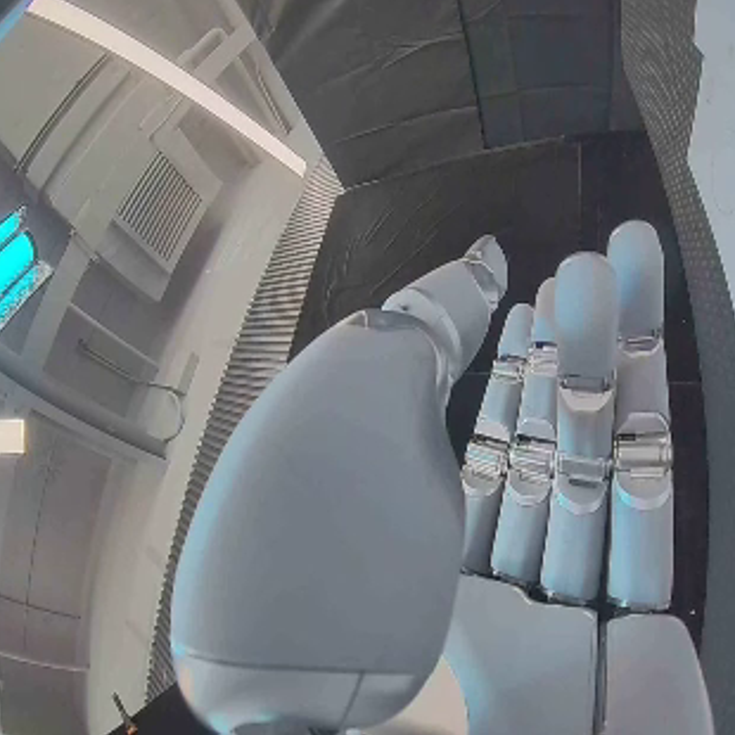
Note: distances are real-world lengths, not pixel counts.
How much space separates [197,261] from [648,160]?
2297 mm

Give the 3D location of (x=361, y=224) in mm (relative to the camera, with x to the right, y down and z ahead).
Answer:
(-33, -467, 1268)

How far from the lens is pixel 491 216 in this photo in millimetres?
901

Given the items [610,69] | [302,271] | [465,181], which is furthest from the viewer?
[302,271]

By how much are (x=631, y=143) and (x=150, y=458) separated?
2.271 metres

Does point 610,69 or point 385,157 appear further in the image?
point 385,157

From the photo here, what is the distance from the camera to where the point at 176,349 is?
65.75 inches

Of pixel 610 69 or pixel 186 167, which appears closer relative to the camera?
pixel 610 69

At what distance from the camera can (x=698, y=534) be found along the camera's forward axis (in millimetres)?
366

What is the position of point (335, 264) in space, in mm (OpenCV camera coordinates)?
(-131, -325, 1252)

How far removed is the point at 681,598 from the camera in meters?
0.346

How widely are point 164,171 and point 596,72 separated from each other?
82.02 inches

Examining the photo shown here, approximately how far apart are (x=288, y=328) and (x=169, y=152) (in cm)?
128.9

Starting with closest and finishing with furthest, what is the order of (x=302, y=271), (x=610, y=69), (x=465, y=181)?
(x=610, y=69) → (x=465, y=181) → (x=302, y=271)

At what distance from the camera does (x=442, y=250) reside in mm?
961

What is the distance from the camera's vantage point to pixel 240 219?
1929 mm

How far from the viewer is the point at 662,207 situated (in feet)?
1.949

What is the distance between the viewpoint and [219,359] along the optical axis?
1.430 metres

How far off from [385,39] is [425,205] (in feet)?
1.633

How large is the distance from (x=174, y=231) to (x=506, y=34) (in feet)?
5.876

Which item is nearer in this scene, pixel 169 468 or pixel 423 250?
pixel 423 250

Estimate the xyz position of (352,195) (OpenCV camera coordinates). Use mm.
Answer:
(-86, -633, 1414)

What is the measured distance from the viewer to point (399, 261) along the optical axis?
104.9 centimetres
